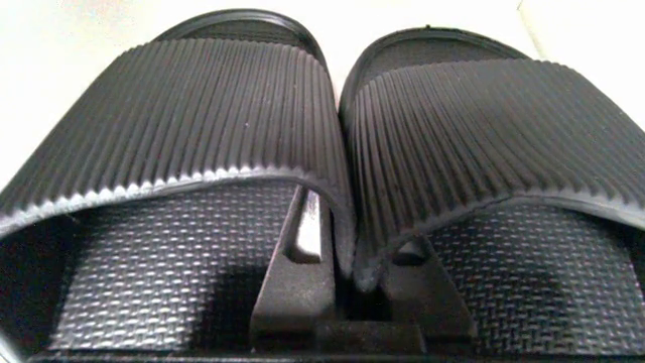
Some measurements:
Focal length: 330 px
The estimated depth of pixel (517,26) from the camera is 0.220 m.
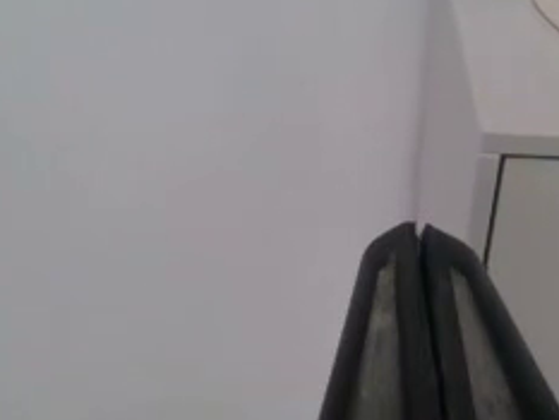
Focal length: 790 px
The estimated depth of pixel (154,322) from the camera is 0.628 m.
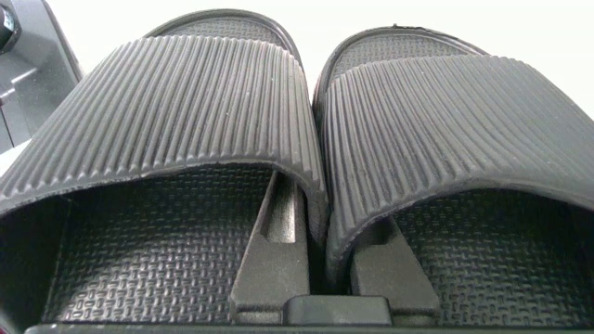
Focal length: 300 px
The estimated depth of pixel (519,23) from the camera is 0.299 m.
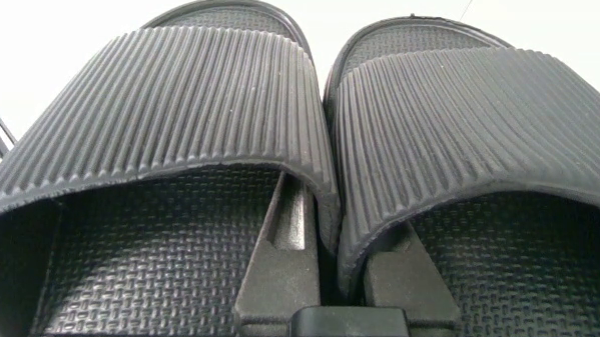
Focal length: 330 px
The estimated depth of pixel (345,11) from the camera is 0.344 m.
